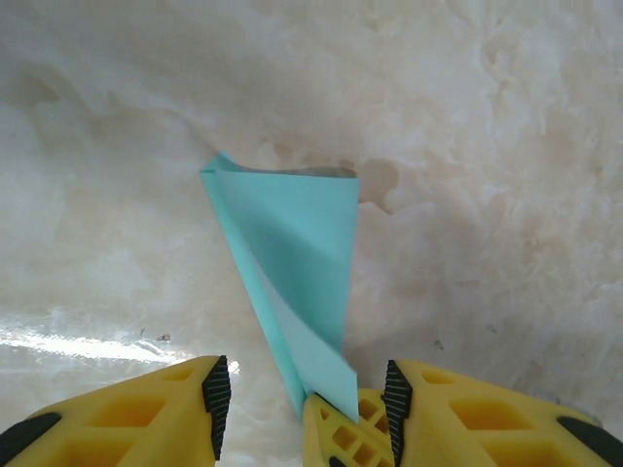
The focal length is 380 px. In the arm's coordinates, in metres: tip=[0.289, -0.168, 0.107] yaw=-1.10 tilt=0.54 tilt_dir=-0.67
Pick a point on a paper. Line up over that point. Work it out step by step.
Paper: at (288, 223)
Where the gripper would land: (208, 267)
Offset right in the picture ≈ 0.040 m
Offset up in the picture ≈ 0.018 m
Picture right, in the arm's axes = (cos(yaw), sin(yaw)) = (cos(-1.10), sin(-1.10)) = (0.454, -0.891)
Picture up, in the arm's axes = (-sin(yaw), cos(yaw)) = (0.891, 0.454)
Move = offset right * picture right + offset up * picture up = 0.040 * (0.454, -0.891) + 0.018 * (0.891, 0.454) = (0.034, -0.027) m
Goal = tip + move = (0.289, -0.168) + (0.034, -0.027) = (0.323, -0.195) m
Length of the move = sqrt(0.034^2 + (-0.027)^2) = 0.043 m
Lined up before the move (within 0.02 m)? 0.043 >= 0.02, so no
